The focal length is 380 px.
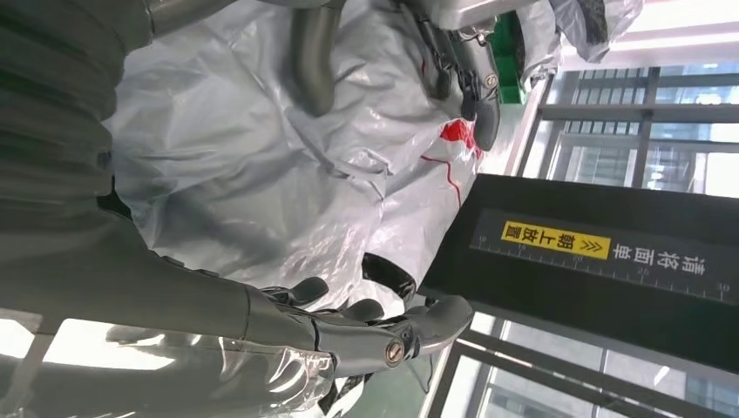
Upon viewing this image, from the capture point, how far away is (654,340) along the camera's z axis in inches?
10.86

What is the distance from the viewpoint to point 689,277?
0.942ft

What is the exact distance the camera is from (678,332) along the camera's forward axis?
0.273m

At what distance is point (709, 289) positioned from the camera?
278 mm

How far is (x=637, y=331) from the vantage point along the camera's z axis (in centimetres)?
28.3

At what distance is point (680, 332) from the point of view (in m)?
0.272

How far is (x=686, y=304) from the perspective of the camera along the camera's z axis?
279 millimetres

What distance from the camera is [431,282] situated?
0.375 m

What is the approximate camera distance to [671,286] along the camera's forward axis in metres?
0.289
